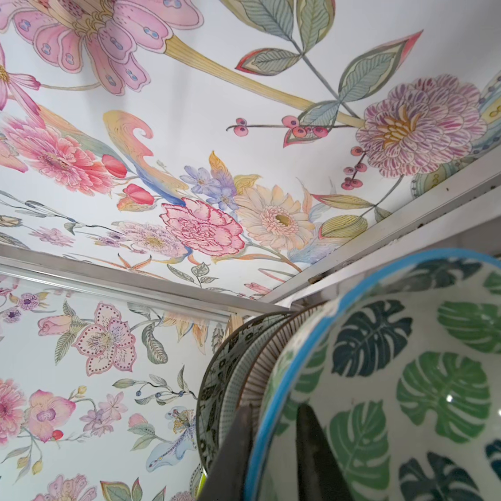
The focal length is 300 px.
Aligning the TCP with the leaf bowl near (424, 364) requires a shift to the right.
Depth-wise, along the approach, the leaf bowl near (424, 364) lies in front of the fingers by 1.5 in.
